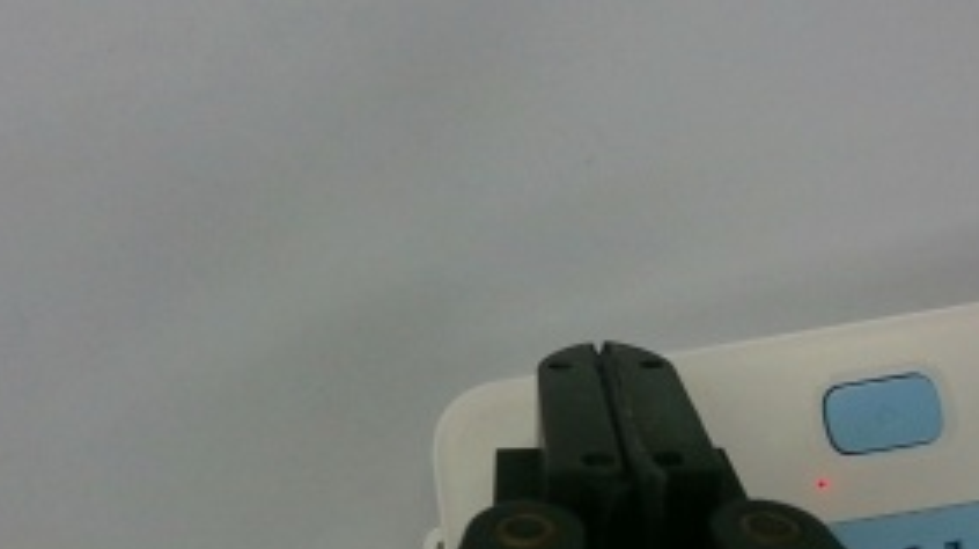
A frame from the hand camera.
Operator: Would you say the blue switch button at x=883, y=415 is wider than 0.98 inches?
Robot: No
Operator: Please tell me how long the blue switch button at x=883, y=415 is.
Robot: 0.7 inches
